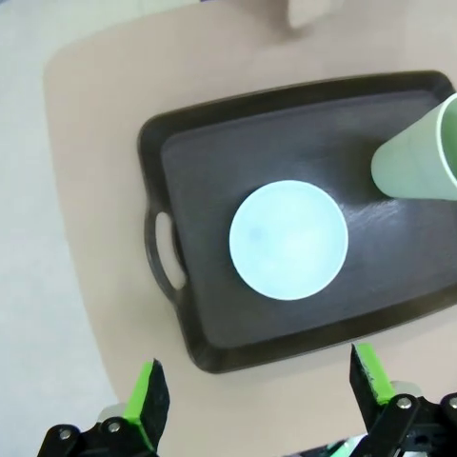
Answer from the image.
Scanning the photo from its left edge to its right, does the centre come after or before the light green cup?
before
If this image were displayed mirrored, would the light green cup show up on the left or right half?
left
